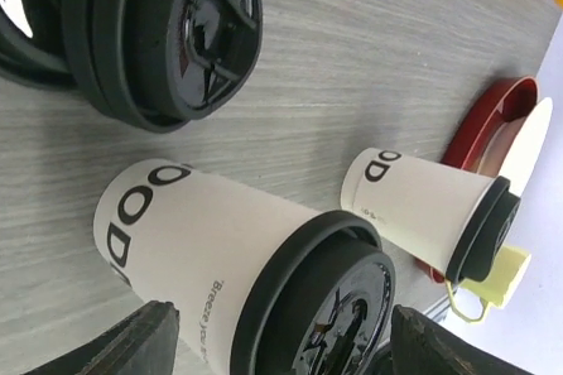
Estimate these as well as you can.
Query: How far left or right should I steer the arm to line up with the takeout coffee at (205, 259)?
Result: left 2.9 centimeters
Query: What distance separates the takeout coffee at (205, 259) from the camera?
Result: about 18.5 centimeters
